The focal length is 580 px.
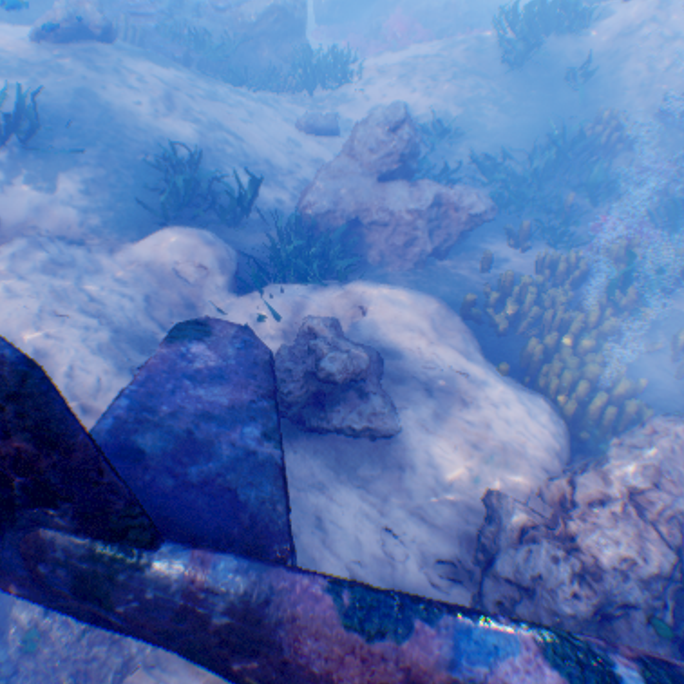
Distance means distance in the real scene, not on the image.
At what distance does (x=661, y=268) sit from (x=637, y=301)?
721mm

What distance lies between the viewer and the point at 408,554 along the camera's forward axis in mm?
5600

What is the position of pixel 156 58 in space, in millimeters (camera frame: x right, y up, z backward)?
(-4558, 6953, -13397)

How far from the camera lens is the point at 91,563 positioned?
10.8 feet

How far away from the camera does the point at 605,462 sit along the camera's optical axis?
566 centimetres

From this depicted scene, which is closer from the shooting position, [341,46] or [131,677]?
[131,677]

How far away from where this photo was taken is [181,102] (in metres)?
12.1

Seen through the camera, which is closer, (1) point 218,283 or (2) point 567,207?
(1) point 218,283

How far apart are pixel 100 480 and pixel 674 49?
17.2 meters

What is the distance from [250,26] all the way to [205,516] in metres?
17.4

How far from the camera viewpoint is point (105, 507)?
3.13 metres

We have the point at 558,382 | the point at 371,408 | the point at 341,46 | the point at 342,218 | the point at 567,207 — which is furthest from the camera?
the point at 341,46

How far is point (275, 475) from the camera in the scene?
4.24 metres

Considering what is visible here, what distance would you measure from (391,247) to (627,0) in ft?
33.7

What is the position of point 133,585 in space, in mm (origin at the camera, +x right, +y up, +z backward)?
(-1200, -1373, -3305)

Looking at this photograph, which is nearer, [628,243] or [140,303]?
[140,303]

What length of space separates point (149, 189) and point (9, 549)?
7.87 metres

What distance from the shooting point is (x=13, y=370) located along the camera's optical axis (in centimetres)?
267

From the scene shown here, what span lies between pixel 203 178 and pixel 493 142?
779 cm

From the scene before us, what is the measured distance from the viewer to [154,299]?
8.04 metres

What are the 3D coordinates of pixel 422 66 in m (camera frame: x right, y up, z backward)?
(2.18, 7.68, -15.77)

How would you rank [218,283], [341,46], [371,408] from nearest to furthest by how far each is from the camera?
1. [371,408]
2. [218,283]
3. [341,46]

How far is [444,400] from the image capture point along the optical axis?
6.93 metres
